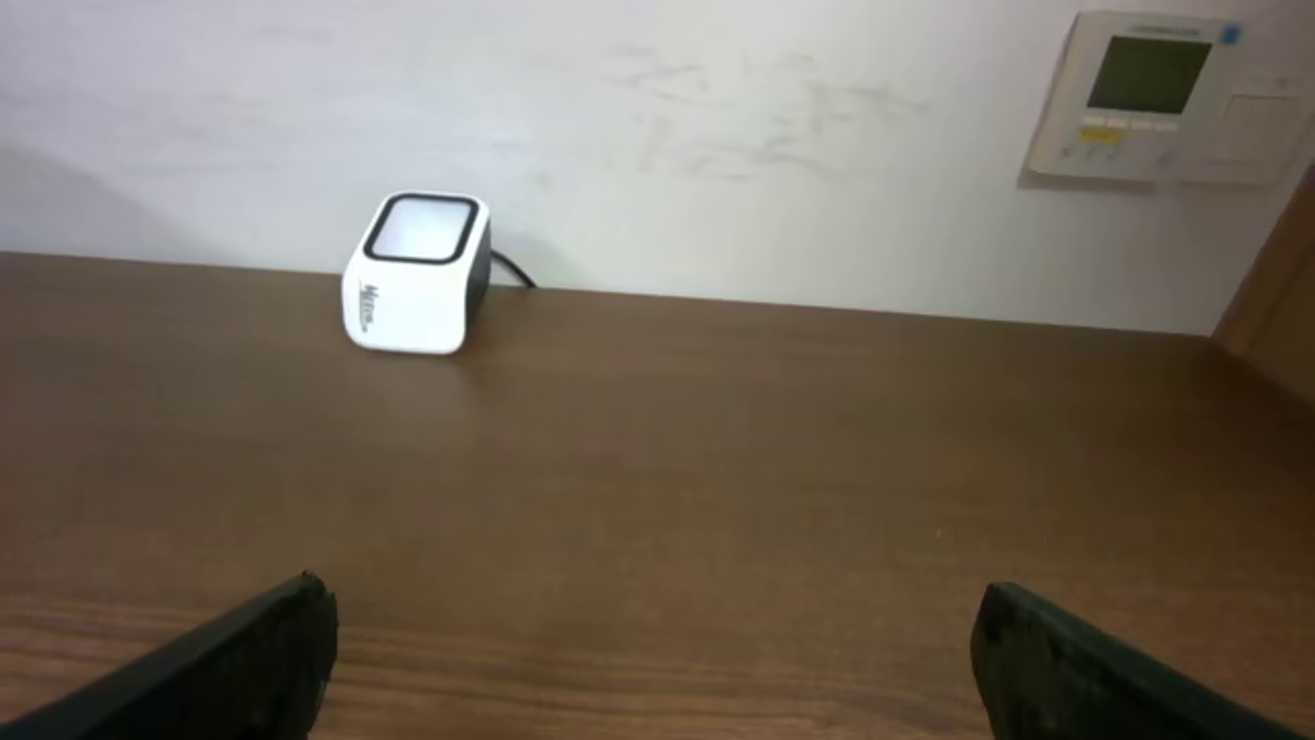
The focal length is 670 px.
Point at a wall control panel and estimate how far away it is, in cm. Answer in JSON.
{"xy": [1153, 93], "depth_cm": 55.1}
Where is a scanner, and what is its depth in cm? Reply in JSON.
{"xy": [418, 272], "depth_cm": 47.8}
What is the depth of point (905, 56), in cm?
53.8
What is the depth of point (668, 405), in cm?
46.6
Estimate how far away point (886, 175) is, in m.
0.585
